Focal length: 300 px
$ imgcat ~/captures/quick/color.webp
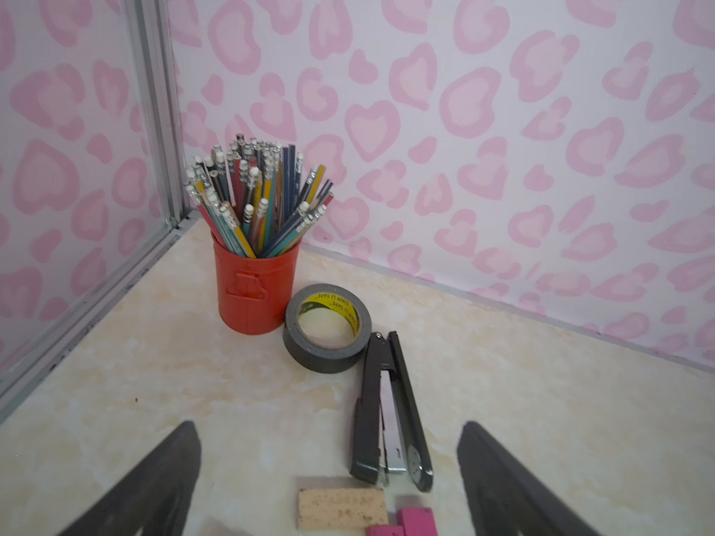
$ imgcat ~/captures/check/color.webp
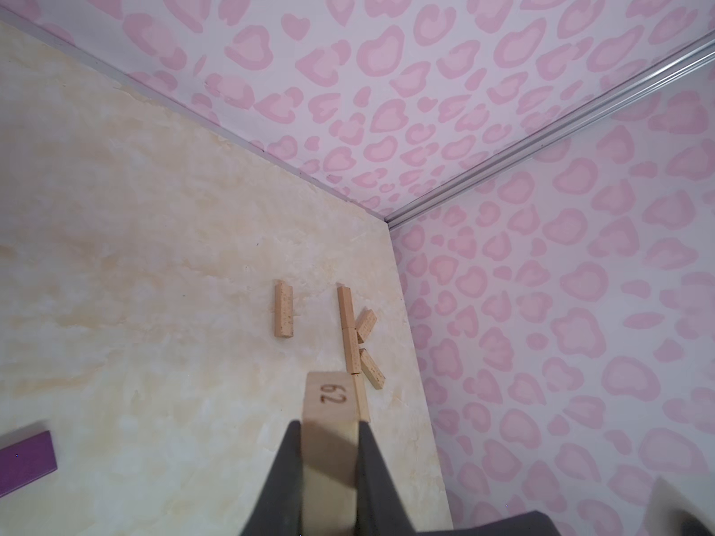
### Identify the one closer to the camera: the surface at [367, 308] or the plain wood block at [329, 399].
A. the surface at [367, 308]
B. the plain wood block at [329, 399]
B

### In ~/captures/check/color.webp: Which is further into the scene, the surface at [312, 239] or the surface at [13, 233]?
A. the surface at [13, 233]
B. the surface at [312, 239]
B

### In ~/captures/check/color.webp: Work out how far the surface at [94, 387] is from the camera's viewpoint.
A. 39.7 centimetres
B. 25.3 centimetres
B

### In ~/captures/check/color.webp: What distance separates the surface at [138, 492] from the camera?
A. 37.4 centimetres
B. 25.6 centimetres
B

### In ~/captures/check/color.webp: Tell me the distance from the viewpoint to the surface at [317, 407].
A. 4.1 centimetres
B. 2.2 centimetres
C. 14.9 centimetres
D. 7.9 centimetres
D

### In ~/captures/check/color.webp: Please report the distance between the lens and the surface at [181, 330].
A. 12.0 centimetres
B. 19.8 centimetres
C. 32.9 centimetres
C

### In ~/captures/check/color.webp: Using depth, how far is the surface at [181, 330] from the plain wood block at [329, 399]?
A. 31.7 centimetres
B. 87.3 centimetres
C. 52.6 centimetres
A

